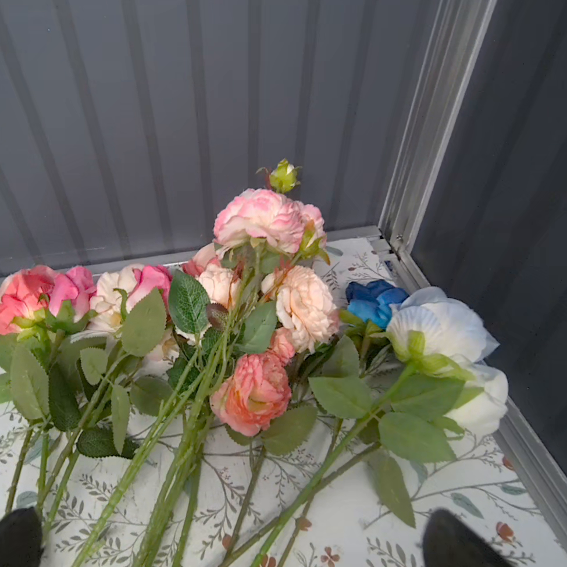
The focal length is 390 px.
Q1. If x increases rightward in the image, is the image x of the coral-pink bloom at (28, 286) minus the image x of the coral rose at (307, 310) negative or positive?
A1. negative

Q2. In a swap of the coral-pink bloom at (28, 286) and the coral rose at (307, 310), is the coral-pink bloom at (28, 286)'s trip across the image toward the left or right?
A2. right

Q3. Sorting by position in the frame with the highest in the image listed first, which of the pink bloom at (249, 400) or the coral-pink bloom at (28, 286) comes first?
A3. the coral-pink bloom

